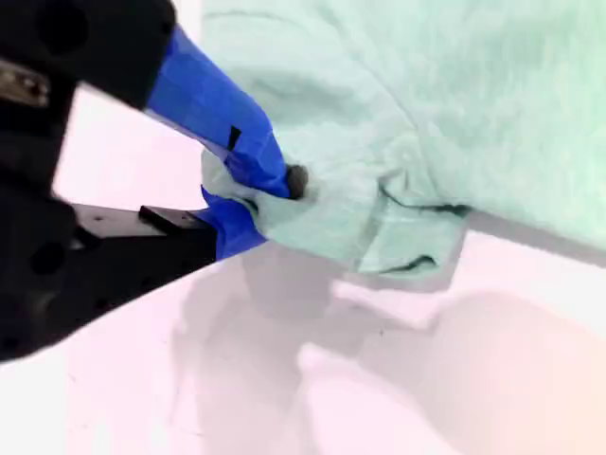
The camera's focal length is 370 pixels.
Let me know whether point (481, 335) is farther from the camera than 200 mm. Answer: no
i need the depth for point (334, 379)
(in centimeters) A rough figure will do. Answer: 12
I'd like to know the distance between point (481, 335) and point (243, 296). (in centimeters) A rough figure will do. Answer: 9
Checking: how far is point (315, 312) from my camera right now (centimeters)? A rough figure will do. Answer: 13
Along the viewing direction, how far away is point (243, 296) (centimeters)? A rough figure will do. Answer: 15
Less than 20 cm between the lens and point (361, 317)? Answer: yes
